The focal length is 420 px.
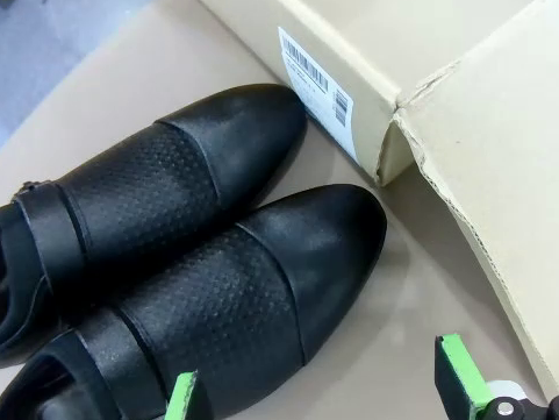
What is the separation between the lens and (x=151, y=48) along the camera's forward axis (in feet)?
0.993

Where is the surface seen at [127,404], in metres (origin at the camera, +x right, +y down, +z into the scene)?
(-0.069, 0.086, 0.167)

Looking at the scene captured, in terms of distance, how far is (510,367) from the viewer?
21.8 cm

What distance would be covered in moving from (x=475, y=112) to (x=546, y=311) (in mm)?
106

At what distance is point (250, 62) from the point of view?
0.931ft

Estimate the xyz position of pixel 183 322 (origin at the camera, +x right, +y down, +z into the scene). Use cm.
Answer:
(-4.6, 5.3, 19.2)

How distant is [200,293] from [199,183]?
0.060 meters

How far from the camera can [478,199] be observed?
5.54 inches

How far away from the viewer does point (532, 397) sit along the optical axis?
21.0 centimetres

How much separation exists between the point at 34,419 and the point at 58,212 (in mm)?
120

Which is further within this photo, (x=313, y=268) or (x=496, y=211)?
(x=313, y=268)

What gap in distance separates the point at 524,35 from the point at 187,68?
0.228 m

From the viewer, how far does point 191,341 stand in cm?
19.0

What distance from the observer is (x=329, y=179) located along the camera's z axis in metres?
0.258

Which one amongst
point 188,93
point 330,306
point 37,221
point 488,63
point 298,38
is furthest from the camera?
point 188,93

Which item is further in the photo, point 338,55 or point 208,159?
point 208,159

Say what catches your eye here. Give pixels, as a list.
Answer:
- barcode label [315,90]

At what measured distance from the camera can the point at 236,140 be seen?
0.762 feet
